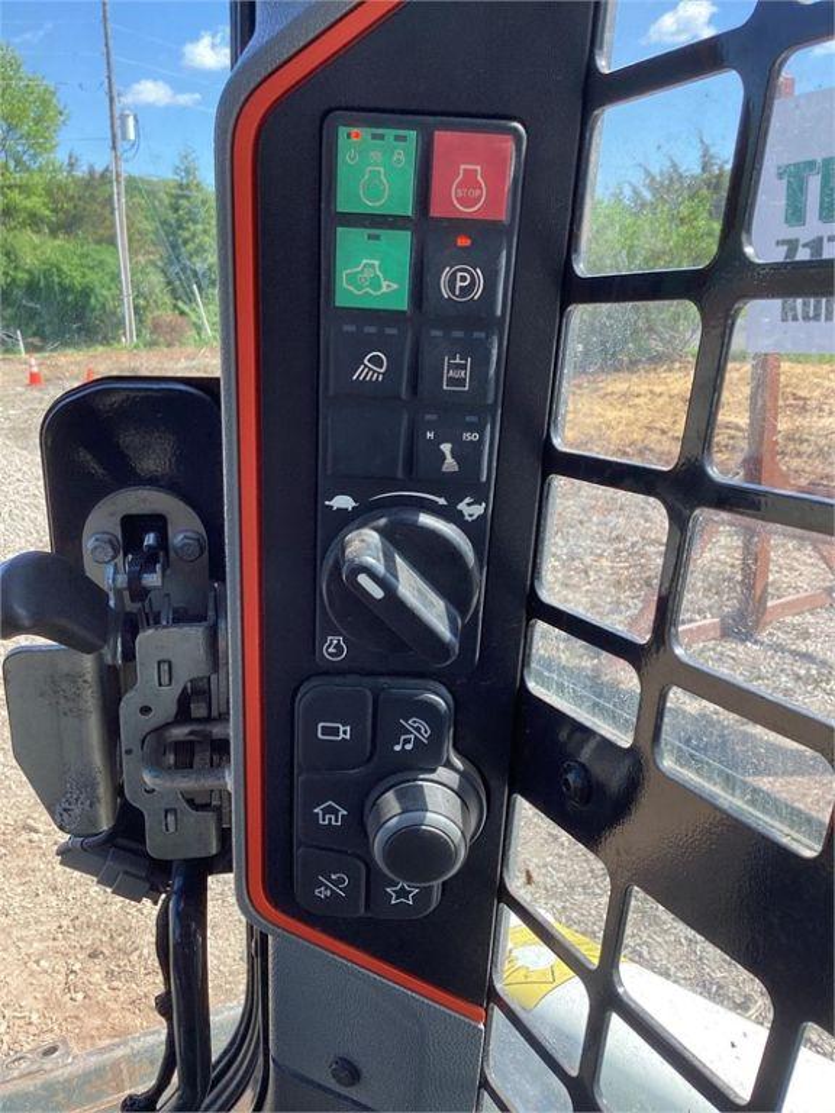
Checking: how far is the spot at (512, 439) from my camera right now?
~41.9 cm

Checking: how far is the round navigation dial at (403, 584) from my camera right now?
~40.2 cm

Checking: how far is the spot at (521, 689) from my camera right now?
~44.9 cm

Checking: how far is the skid steer loader control panel at (399, 502) from my camera right now?
~41.7 cm

Checking: how far is the black plastic panel at (400, 348) from my camera right now?
~40.0 cm

